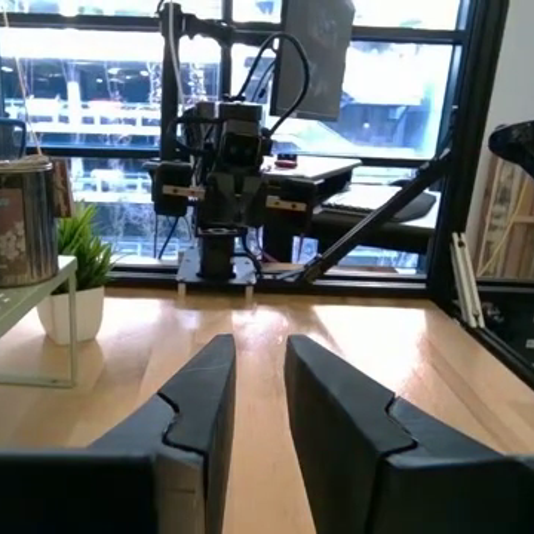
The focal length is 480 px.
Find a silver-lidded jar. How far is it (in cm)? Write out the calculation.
Pixel: (9, 186)
Opposite edges: (1, 163), (10, 285)
Size in the image = sqrt((10 - 1)^2 + (285 - 163)^2) = 122 px
Real size ≈ 9.3 cm
Depth = focal length * real size / size in the image = 480 * 9.3 / 122 = 36.6 cm
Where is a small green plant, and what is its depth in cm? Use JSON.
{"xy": [82, 245], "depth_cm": 55.8}
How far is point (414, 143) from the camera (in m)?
3.33
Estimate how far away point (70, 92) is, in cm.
331.4
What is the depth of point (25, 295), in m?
0.36
